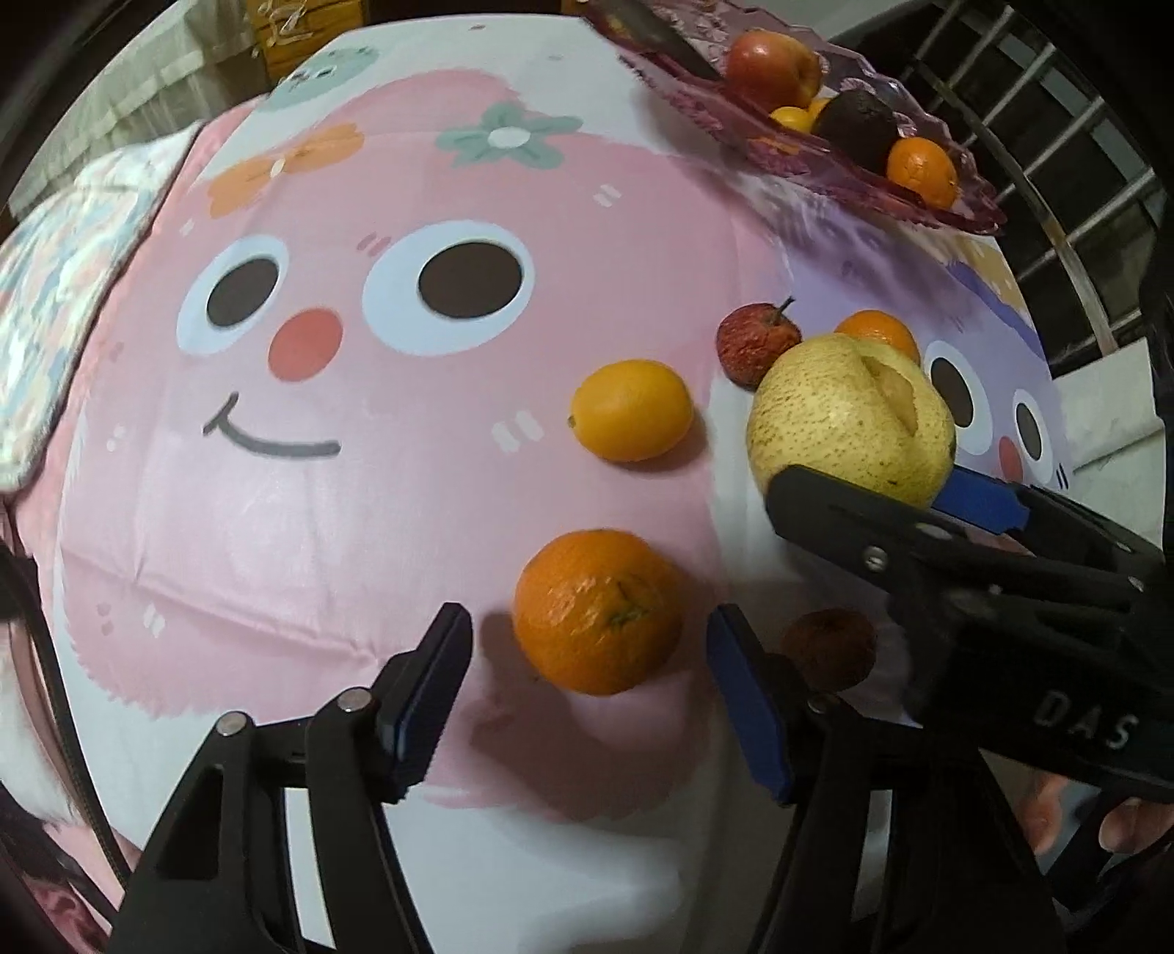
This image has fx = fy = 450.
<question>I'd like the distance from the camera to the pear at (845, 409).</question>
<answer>9.8 cm.</answer>
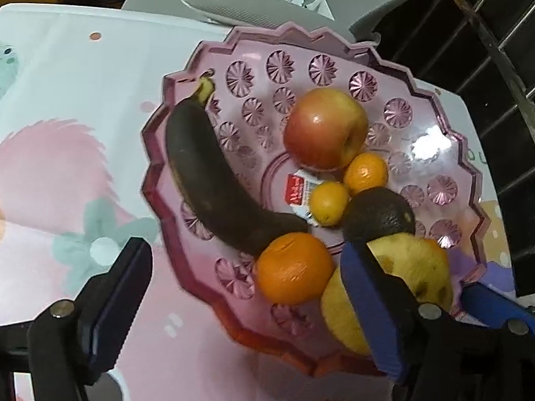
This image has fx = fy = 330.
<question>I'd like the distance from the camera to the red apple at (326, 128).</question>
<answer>23.7 cm.</answer>
